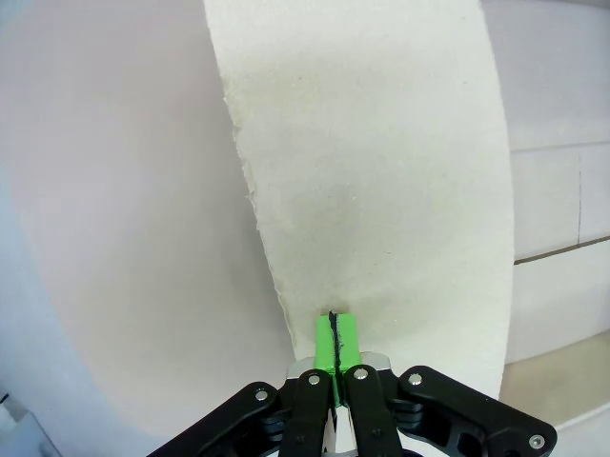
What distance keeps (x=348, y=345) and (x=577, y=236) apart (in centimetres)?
26.4

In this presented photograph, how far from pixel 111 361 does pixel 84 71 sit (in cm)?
33.6

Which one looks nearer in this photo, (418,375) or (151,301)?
(418,375)

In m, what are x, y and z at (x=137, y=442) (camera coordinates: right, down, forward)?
(-0.266, 0.335, 0.437)

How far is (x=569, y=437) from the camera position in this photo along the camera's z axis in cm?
19.8

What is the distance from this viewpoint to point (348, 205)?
0.450 ft

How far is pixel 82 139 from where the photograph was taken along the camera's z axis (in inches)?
10.76

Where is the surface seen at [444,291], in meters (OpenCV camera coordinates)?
(0.063, 0.026, 0.144)

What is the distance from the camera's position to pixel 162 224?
11.48 inches

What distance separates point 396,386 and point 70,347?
460mm

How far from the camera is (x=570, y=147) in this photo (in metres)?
0.222

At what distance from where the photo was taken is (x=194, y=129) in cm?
25.9

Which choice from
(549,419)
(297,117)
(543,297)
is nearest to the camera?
(297,117)

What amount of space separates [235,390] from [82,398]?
29.5cm

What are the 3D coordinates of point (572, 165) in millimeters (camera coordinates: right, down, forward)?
(227, -58, 226)

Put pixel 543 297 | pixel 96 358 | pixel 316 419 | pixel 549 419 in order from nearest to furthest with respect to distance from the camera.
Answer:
pixel 316 419 < pixel 549 419 < pixel 543 297 < pixel 96 358

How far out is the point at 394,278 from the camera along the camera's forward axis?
0.474 feet

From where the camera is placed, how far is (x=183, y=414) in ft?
1.262

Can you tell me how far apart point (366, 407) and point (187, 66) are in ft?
0.860

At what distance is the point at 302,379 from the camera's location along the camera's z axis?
0.104 meters

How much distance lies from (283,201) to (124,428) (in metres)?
0.510

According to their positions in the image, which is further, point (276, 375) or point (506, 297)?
point (276, 375)

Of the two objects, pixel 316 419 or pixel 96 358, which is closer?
pixel 316 419
